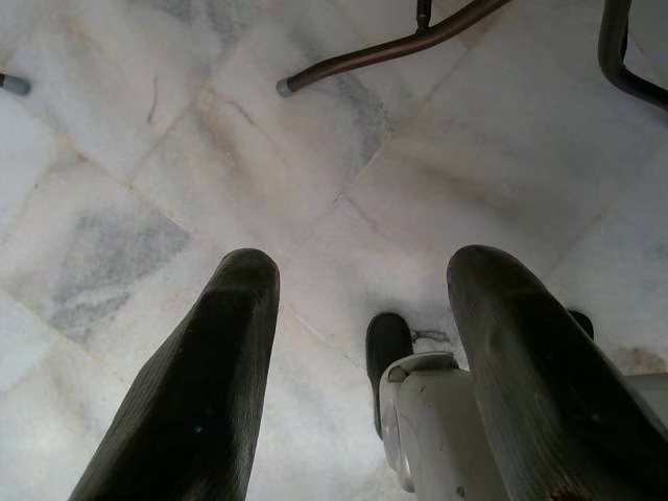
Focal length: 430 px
What's the distance to the point at column 196, row 26 from the camera position in cm?
Answer: 67.8
What's the distance to the point at column 443, row 198 from the camera position in cm?
Answer: 66.2
What's the distance to the point at column 278, row 146 from the camera position in cm?
Answer: 67.0
What's the distance to the point at column 114, row 79 from the camera position in cm?
Answer: 68.2
What's the distance to the point at column 103, row 259 from the camera position in cm?
Answer: 66.9
What's the distance to the point at column 395, row 130 from the camera position in cm?
Answer: 66.6
I'd like to know the distance between the point at column 19, row 454 and the point at column 114, row 79. (in cm)
Answer: 61.4
What distance is the point at column 19, row 454 from the camera at in cm?
Answer: 66.8
